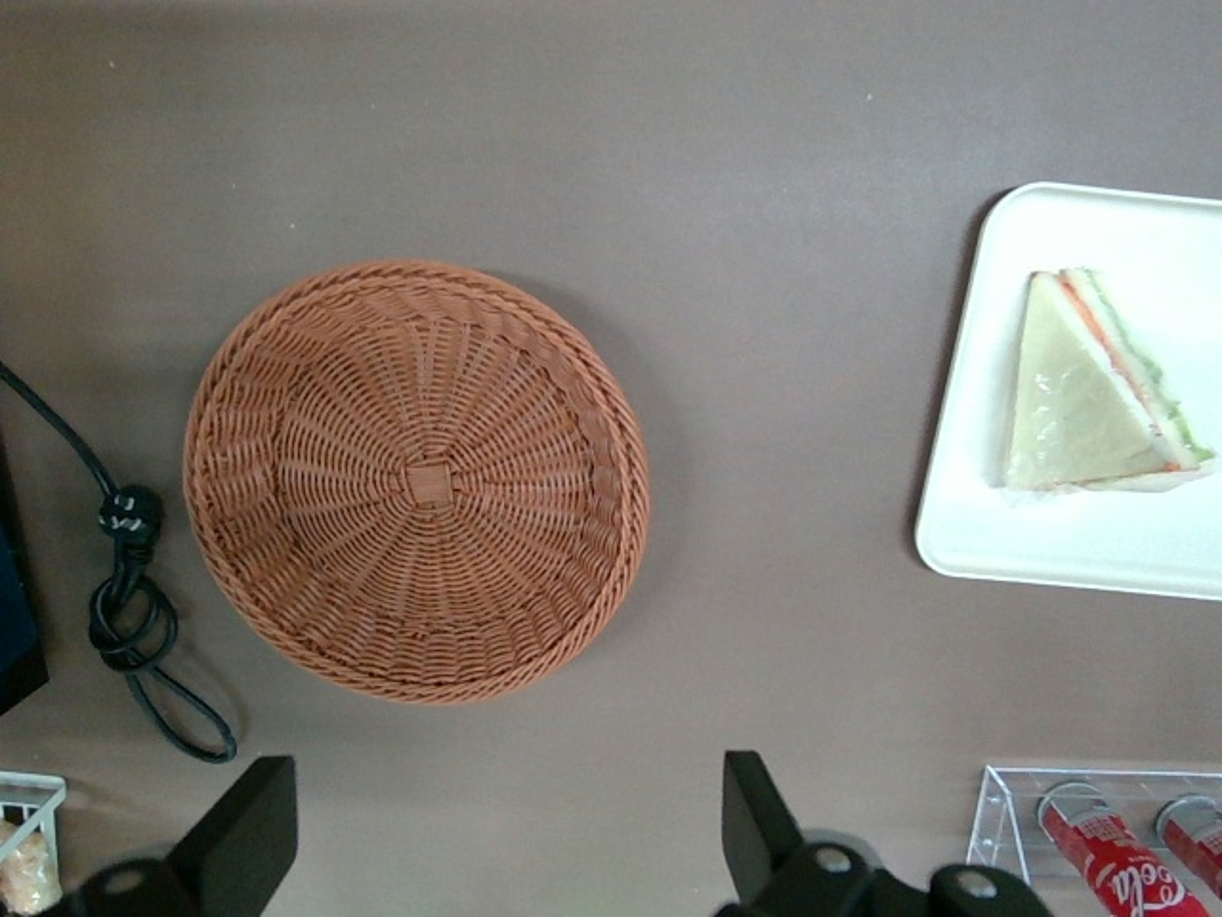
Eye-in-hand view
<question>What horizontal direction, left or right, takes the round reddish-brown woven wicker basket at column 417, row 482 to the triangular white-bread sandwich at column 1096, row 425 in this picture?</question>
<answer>Right</answer>
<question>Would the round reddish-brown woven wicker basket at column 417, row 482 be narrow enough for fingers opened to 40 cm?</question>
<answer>Yes</answer>
